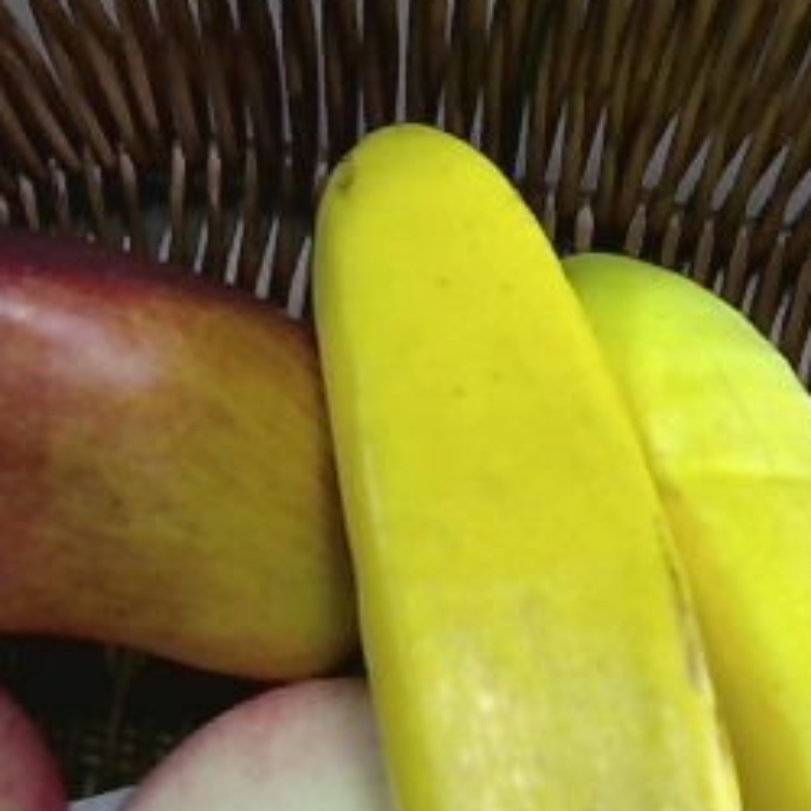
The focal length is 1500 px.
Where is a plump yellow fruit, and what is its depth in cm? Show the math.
Pixel: (543, 702)
Opposite edges: (367, 656), (678, 588)
Size in the image = √((678 - 367)² + (656 - 588)²) = 318 px
Real size ≈ 3.5 cm
Depth = focal length · real size / size in the image = 1500 · 3.5 / 318 = 16.5 cm
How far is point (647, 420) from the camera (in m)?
0.196
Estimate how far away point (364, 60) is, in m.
0.231
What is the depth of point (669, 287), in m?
0.220
